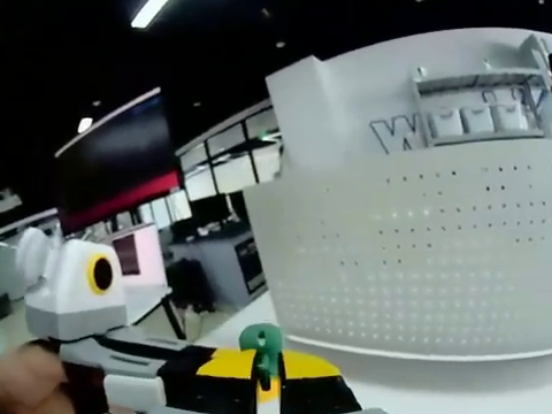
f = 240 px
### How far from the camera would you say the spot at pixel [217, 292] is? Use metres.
Around 2.60 metres.

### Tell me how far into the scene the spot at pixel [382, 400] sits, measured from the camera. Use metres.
Around 0.27 metres.

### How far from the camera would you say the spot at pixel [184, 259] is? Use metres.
Around 2.72 metres.

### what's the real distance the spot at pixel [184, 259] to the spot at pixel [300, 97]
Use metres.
Around 2.40 metres.

